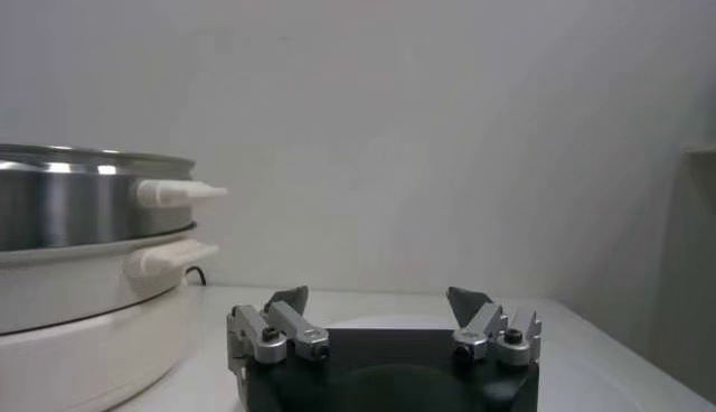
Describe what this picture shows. A black and silver robot gripper is over a white surface, with a stacked, steamer-like appliance with white handles on the left and a plain pale wall behind.
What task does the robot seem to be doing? Possibly working with a food steamer
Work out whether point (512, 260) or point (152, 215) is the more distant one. I'd go with point (512, 260).
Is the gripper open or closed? The gripper is open.
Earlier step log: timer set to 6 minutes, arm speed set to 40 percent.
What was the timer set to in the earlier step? The timer was set to 6 minutes.
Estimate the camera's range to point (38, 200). That's 25.3 centimeters.
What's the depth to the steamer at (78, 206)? 27.0 centimeters or so.
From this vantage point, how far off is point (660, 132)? About 60.2 centimeters.
